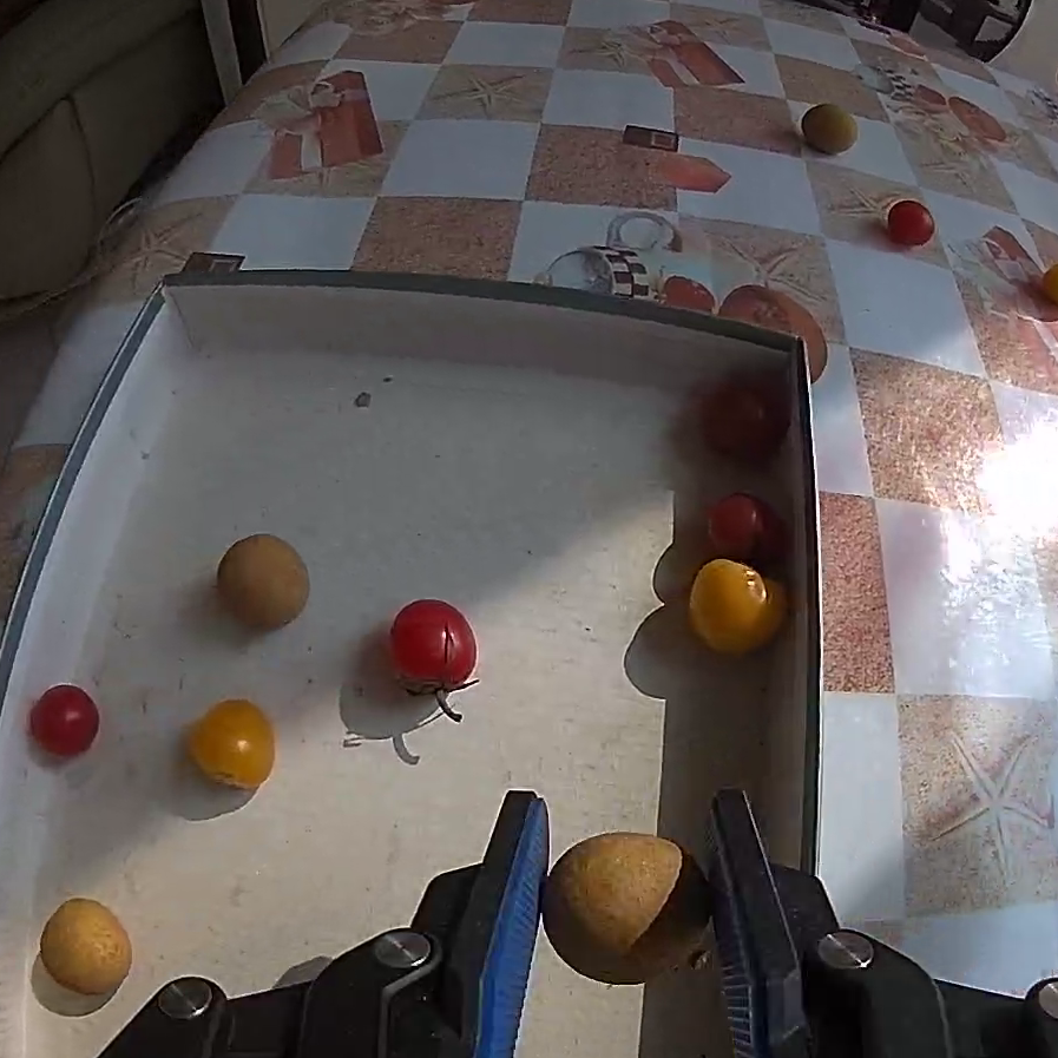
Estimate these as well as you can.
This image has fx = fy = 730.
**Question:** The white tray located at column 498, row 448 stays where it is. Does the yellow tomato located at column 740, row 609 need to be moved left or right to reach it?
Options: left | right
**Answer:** left

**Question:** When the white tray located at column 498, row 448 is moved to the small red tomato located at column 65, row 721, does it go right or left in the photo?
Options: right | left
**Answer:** left

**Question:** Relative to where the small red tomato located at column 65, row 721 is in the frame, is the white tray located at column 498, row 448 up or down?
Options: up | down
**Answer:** up

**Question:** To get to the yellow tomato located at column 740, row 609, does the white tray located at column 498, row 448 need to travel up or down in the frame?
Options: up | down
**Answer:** down

